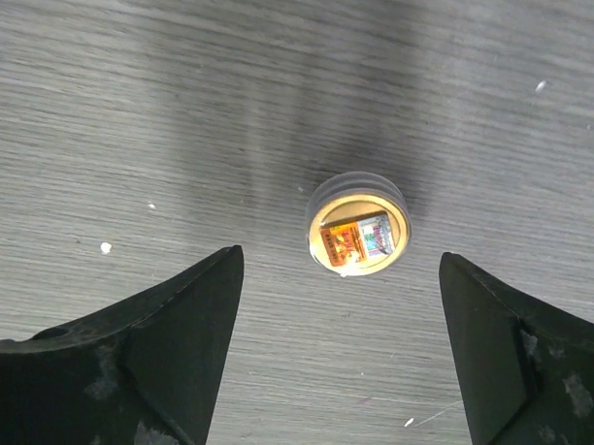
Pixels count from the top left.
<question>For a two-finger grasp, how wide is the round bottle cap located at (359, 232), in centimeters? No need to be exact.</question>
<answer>4</answer>
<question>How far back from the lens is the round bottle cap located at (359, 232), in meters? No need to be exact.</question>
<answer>0.15</answer>
